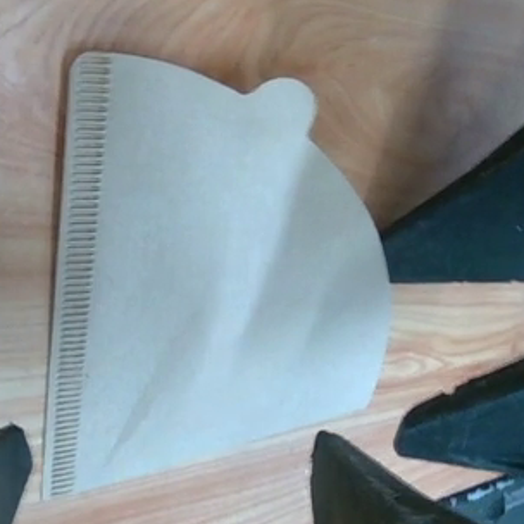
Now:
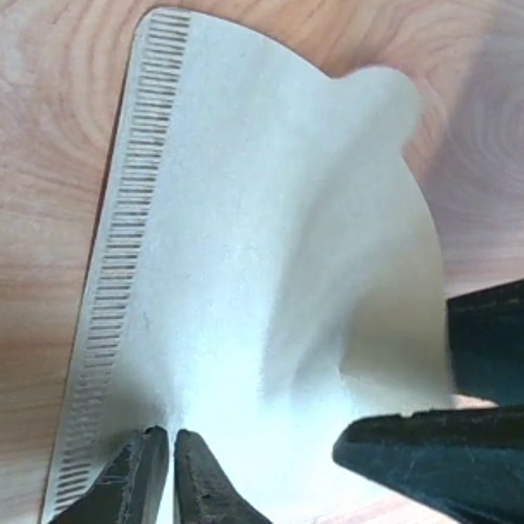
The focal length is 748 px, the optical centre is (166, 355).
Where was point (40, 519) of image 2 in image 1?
[53, 418]
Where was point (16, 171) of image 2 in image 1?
[18, 144]
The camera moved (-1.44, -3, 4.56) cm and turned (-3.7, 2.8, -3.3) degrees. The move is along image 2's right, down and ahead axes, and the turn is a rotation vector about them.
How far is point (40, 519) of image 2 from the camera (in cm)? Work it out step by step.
Same point in image 1: (53, 418)
Lens distortion: small
With the camera's turn undone = (53, 418) rotated by (3.7, -2.8, 3.3) degrees = (14, 362)
Disparity in y = 362 − 519 = -157 px
Pixels from centre = 362 − 355 = 7 px
Depth = (focal length × move down − pixels from centre × move ahead) / disparity = (748 × (-3) − 7 × 4.56) / (-157) = (-2244 − 31.92) / (-157) = -2275.92 / (-157) = 14.5 cm
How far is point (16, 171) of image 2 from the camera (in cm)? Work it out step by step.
Same point in image 1: (18, 144)
Lens distortion: small
With the camera's turn undone = (18, 144) rotated by (3.7, -2.8, 3.3) degrees = (-10, 79)
Disparity in y = 79 − 171 = -92 px
Pixels from centre = 79 − 355 = -276 px
Depth = (focal length × move down − pixels from centre × move ahead) / disparity = (748 × (-3) − (-276) × 4.56) / (-92) = (-2244 − (-1258.56)) / (-92) = -985.44 / (-92) = 10.7 cm
